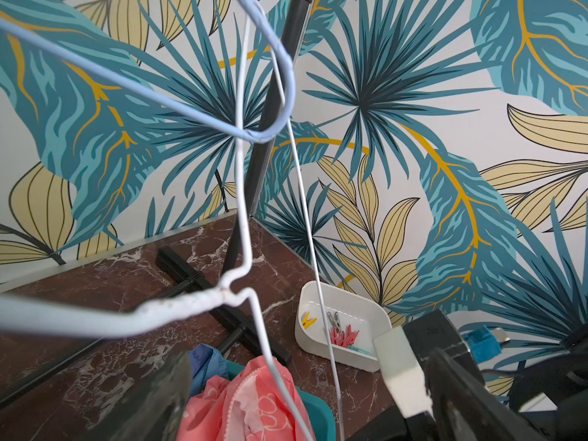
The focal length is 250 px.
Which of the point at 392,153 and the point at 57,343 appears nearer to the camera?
the point at 57,343

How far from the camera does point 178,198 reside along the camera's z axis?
0.711 metres

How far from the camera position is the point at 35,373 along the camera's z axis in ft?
1.224

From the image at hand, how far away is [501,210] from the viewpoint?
50.7cm

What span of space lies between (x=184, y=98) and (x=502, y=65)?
663mm

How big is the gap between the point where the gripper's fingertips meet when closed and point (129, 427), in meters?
0.056

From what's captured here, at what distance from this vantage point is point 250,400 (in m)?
0.300

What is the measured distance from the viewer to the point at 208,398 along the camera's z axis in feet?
1.012

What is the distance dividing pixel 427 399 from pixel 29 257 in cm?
69.5

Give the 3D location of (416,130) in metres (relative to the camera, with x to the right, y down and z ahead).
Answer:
(0.291, -0.199, 0.566)

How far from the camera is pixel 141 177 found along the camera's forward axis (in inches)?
23.65

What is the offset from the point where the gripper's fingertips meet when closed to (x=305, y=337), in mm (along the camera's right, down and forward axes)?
(20, 186, 436)

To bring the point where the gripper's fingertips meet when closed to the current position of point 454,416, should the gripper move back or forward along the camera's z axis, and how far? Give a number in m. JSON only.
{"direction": "back", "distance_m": 0.018}

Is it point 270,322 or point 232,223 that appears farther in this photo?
point 232,223

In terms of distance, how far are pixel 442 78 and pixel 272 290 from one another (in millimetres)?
616

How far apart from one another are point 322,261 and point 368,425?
66.3cm

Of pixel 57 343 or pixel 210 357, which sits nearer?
pixel 210 357

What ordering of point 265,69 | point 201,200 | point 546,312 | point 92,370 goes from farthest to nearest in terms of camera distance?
point 201,200
point 265,69
point 546,312
point 92,370

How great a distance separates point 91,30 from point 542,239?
89.8 centimetres

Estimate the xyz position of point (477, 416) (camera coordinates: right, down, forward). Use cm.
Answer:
(5.1, 5.1, 6.5)

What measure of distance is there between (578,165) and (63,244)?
1020 mm

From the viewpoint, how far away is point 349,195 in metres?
0.714

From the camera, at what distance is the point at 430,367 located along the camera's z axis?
0.298ft

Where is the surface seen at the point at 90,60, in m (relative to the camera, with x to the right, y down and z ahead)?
(-0.336, -0.249, 0.428)

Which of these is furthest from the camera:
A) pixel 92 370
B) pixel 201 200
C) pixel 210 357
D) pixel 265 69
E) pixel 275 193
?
pixel 275 193

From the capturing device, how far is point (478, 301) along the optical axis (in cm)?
58.3

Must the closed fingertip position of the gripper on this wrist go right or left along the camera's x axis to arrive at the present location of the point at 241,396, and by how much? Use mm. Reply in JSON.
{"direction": "left", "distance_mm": 66}
